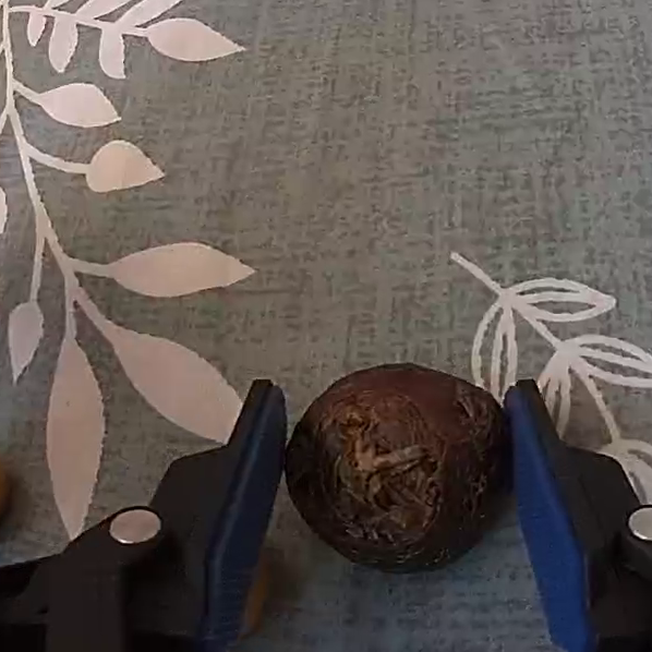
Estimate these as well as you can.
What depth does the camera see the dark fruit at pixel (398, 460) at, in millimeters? ~107 mm.
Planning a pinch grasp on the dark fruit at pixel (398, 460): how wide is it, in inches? ~1.5 in.
